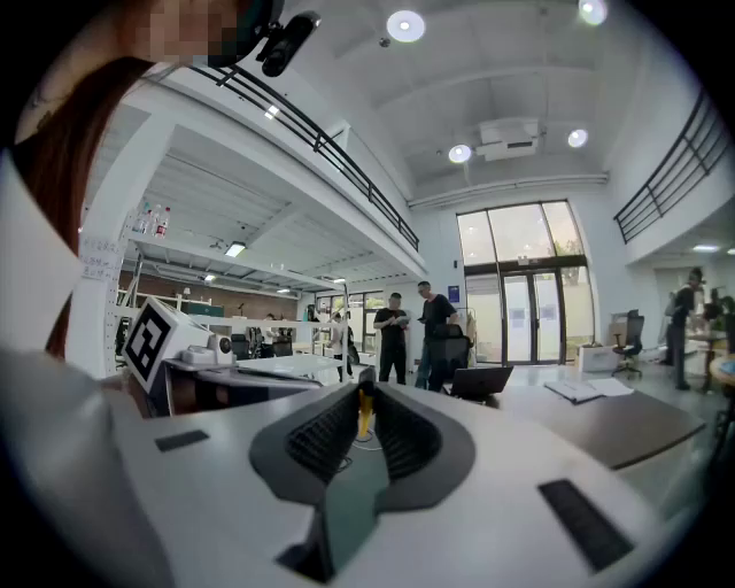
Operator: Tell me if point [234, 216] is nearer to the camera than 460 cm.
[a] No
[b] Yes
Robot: [b]
